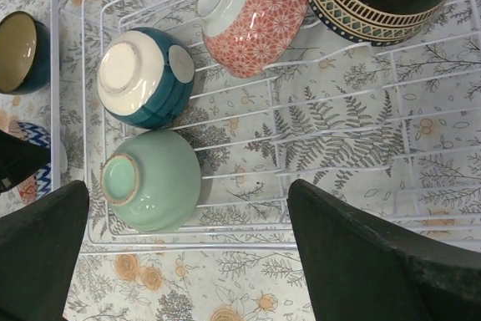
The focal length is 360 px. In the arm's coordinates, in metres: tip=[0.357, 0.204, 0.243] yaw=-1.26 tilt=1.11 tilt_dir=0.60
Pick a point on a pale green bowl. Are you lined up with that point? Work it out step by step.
Pale green bowl: pixel (150, 176)
Spot straight below the gripper: (316, 194)
Offset right in the picture ≈ -0.138 m
Offset up in the picture ≈ 0.019 m
Picture right, in the arm's axes = (cos(yaw), sin(yaw)) = (cos(-1.26), sin(-1.26)) = (0.306, -0.952)
Picture up, in the arm's axes = (-sin(yaw), cos(yaw)) = (0.952, 0.306)
Move = offset right · picture right + offset up · picture up = -0.138 · (0.306, -0.952) + 0.019 · (0.952, 0.306) = (-0.024, 0.137) m
Goal = tip + move = (0.357, 0.204) + (-0.024, 0.137) = (0.333, 0.341) m
Distance to move = √((-0.024)² + 0.137²) = 0.139 m
Lined up (within 0.02 m)? 0.139 ≥ 0.02, so no
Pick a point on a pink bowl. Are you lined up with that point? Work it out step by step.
Pink bowl: pixel (251, 22)
Spot straight below the gripper: (316, 194)
Offset right in the picture ≈ -0.019 m
Offset up in the picture ≈ 0.135 m
Picture right, in the arm's axes = (cos(yaw), sin(yaw)) = (cos(-1.26), sin(-1.26)) = (0.306, -0.952)
Picture up, in the arm's axes = (-sin(yaw), cos(yaw)) = (0.952, 0.306)
Move = offset right · picture right + offset up · picture up = -0.019 · (0.306, -0.952) + 0.135 · (0.952, 0.306) = (0.123, 0.059) m
Goal = tip + move = (0.357, 0.204) + (0.123, 0.059) = (0.480, 0.263) m
Distance to move = √(0.123² + 0.059²) = 0.136 m
Lined up (within 0.02 m)? 0.136 ≥ 0.02, so no
